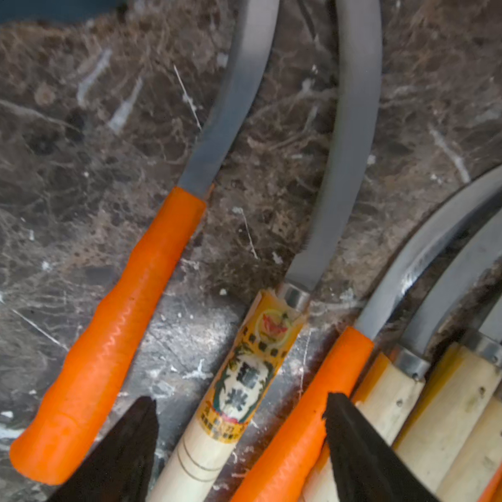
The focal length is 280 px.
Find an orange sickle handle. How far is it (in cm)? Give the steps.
Position in the image: (49, 450)
Opposite edges: (31, 478), (201, 200)
Apparent span = √((201 − 31)² + (478 − 200)²) = 326 px
True span ≈ 13.9 cm
Distance from the camera = focal length × true span / apparent span = 280 × 13.9 / 326 = 11.9 cm
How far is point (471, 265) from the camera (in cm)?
12.3
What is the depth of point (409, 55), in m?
0.114
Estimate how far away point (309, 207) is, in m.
0.126
